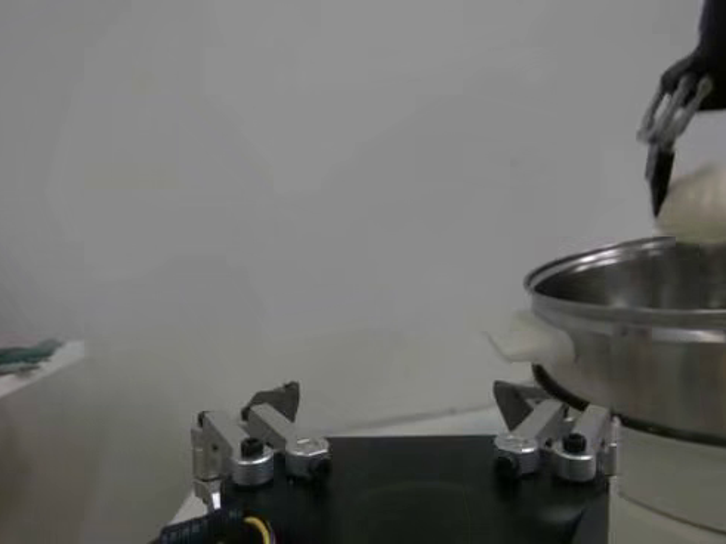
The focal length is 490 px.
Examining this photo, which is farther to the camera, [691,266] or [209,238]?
[209,238]

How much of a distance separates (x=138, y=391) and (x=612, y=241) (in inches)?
27.65

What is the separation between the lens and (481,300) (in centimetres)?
66.4

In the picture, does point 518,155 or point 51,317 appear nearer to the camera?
point 518,155

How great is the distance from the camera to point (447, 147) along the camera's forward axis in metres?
0.633

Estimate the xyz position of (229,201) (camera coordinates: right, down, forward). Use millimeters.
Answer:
(-180, -95, 662)

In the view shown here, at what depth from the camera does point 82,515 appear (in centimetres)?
75.3

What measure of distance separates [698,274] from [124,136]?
69.7 centimetres

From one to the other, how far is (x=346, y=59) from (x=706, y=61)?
40.3cm

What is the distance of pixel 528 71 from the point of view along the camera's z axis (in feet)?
2.013

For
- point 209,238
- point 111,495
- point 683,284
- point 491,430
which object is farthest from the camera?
point 111,495

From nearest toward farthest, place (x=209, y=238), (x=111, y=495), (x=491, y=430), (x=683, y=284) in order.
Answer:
1. (x=683, y=284)
2. (x=491, y=430)
3. (x=209, y=238)
4. (x=111, y=495)

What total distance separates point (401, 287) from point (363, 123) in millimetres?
223

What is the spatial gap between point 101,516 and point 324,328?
46.8 centimetres

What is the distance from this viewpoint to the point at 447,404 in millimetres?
691

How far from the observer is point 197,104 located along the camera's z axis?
2.115 feet

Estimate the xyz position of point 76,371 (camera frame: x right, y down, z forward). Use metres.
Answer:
(-0.421, 0.147, 0.716)

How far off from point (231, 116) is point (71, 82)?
0.219 m

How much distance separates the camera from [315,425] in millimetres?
708

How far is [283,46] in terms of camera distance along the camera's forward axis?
62.7cm

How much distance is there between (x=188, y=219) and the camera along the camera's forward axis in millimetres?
669

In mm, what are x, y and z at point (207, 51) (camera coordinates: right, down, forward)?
(-201, -286, 634)

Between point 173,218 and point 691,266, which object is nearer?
point 691,266
